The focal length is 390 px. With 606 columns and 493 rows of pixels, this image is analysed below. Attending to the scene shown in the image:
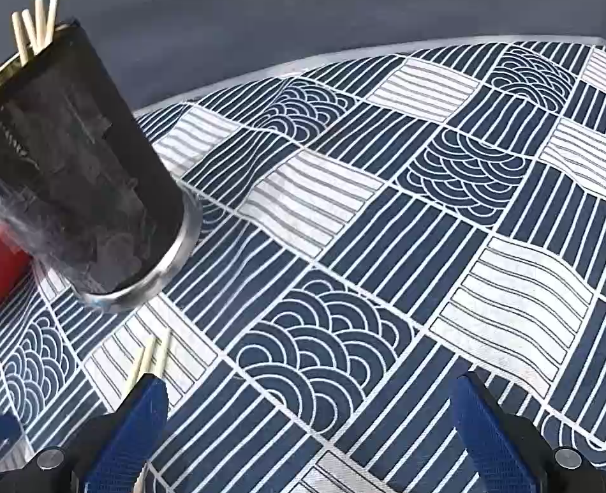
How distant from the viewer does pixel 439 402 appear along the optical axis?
0.16m

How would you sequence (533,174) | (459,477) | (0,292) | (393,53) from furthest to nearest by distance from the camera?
(393,53) > (0,292) > (533,174) > (459,477)

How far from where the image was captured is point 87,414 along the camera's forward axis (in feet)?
0.66

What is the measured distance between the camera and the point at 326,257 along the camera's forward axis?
8.96 inches

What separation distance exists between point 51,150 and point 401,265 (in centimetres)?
19.3

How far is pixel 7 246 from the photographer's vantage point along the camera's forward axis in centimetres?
25.6

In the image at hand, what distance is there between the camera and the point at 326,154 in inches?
11.02

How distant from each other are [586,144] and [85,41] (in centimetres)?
33.6

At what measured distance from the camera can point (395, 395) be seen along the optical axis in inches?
6.77

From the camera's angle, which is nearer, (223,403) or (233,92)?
(223,403)

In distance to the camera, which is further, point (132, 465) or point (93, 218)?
point (93, 218)

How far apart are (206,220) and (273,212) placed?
1.97 inches

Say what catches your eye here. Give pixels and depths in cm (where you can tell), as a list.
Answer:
- blue-and-white tablecloth (527, 244): 19.9 cm
- holder (62, 192): 17.2 cm
- loose chopsticks (145, 365)

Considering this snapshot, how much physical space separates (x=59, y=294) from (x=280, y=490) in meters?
0.23

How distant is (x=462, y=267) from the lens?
0.20 meters

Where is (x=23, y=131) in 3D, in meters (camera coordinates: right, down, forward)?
(-0.129, -0.056, 0.142)

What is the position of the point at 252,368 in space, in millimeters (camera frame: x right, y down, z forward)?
(-26, 64, 197)

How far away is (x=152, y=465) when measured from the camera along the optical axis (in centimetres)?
17.5
